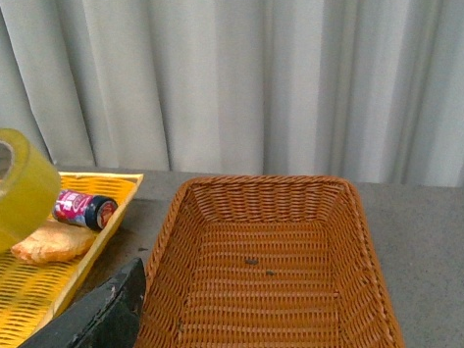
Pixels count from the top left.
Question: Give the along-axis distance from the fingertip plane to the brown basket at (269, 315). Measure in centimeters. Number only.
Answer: 21.2

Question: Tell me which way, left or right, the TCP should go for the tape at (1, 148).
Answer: left

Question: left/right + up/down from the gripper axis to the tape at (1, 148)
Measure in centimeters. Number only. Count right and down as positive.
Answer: -23.5, 7.2

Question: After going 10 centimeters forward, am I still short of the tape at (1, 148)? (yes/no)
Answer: yes

